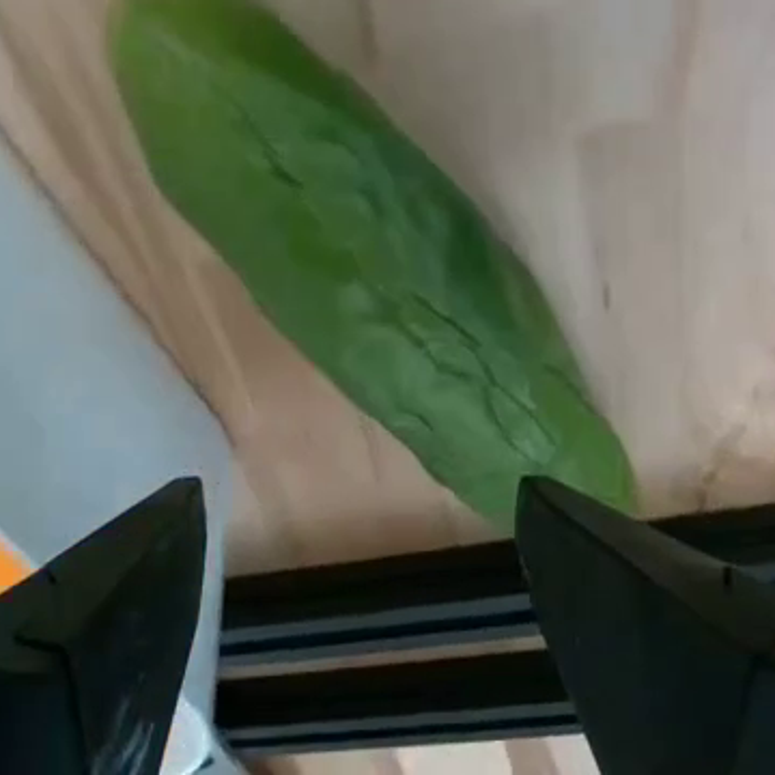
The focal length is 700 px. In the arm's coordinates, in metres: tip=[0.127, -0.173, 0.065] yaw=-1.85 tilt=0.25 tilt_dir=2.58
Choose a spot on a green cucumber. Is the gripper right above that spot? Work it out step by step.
Green cucumber: pixel (375, 280)
Spot straight below the gripper: (367, 373)
Error right in the picture ≈ 0.001 m
Error up in the picture ≈ 0.020 m
Picture right, in the arm's axes = (cos(yaw), sin(yaw)) = (cos(-1.85), sin(-1.85)) = (-0.276, -0.961)
Picture up, in the arm's axes = (-sin(yaw), cos(yaw)) = (0.961, -0.276)
Move = error right · picture right + error up · picture up = 0.001 · (-0.276, -0.961) + 0.020 · (0.961, -0.276) = (0.019, -0.006) m
New position = tip + move = (0.127, -0.173) + (0.019, -0.006) = (0.146, -0.179) m
Distance to move = √(0.019² + (-0.006)²) = 0.01992 m
Lined up (within 0.02 m)? 0.01992 < 0.02, so yes
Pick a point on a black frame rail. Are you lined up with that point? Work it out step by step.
Black frame rail: pixel (440, 687)
Spot straight below the gripper: (367, 373)
Error right in the picture ≈ 0.033 m
Error up in the picture ≈ -0.141 m
Picture right, in the arm's axes = (cos(yaw), sin(yaw)) = (cos(-1.85), sin(-1.85)) = (-0.276, -0.961)
Picture up, in the arm's axes = (-sin(yaw), cos(yaw)) = (0.961, -0.276)
Move = error right · picture right + error up · picture up = 0.033 · (-0.276, -0.961) + (-0.141) · (0.961, -0.276) = (-0.145, 0.007) m
New position = tip + move = (0.127, -0.173) + (-0.145, 0.007) = (-0.018, -0.166) m
Distance to move = √((-0.145)² + 0.007²) = 0.145 m
Lined up (within 0.02 m)? 0.145 ≥ 0.02, so no
